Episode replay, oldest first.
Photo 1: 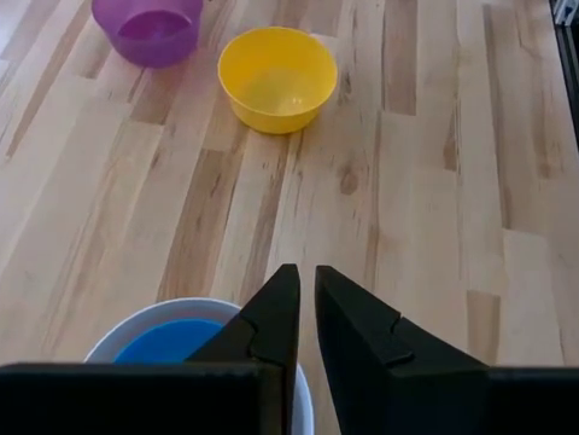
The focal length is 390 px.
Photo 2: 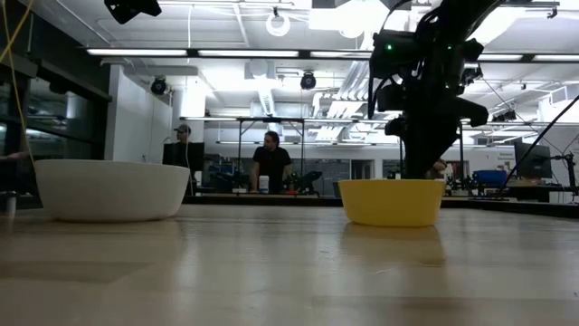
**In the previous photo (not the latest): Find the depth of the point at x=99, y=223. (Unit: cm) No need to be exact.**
Approx. 35 centimetres.

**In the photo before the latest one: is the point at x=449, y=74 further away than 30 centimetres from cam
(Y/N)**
Y.

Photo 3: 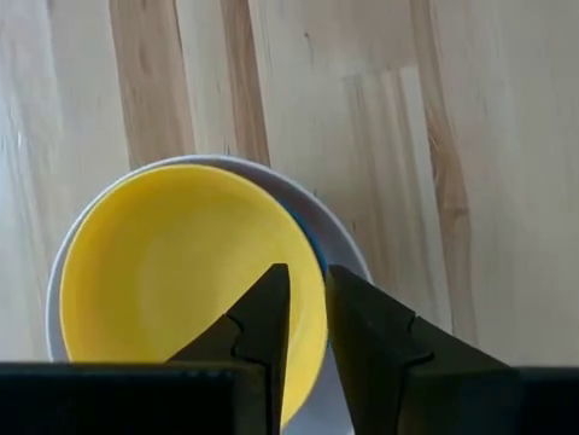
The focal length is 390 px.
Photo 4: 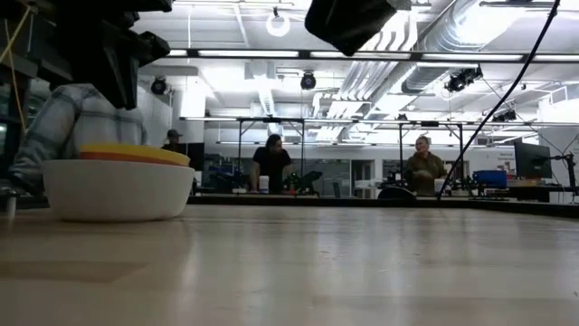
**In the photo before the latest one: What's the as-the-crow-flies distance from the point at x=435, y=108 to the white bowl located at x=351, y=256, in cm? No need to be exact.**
Approx. 10 centimetres.

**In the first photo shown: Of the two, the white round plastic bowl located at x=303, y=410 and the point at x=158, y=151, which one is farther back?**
The point at x=158, y=151.

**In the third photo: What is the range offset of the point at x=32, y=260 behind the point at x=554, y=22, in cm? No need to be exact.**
Approx. 4 centimetres.

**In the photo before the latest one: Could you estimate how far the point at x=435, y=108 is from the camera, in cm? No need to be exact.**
Approx. 22 centimetres.

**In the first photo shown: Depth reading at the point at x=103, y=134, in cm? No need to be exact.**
Approx. 40 centimetres.

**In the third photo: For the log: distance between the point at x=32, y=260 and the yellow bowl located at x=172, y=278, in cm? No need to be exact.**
Approx. 13 centimetres.

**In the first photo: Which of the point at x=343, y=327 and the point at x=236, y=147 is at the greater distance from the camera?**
The point at x=236, y=147.

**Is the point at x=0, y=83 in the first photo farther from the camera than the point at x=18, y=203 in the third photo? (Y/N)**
Y.

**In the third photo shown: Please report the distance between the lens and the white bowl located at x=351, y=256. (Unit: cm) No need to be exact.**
Approx. 17 centimetres.

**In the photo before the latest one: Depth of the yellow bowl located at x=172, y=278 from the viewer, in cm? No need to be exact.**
Approx. 19 centimetres.

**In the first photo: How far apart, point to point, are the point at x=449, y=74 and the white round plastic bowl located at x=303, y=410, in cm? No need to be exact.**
Approx. 42 centimetres.

